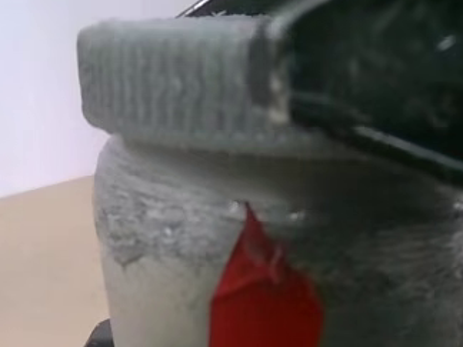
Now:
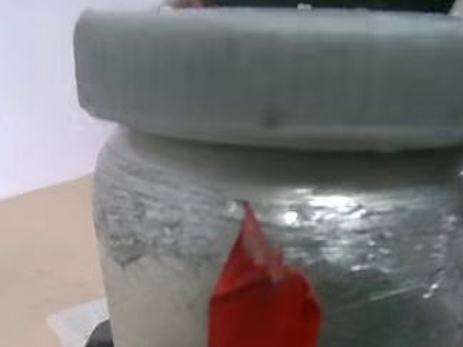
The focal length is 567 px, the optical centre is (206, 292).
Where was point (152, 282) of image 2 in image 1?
moved
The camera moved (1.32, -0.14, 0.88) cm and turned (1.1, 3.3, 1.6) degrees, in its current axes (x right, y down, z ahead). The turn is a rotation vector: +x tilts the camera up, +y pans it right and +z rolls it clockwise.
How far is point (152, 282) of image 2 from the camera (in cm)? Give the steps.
In image 1: it moved, so can't triangulate
Estimated depth ≈ 5.8 cm
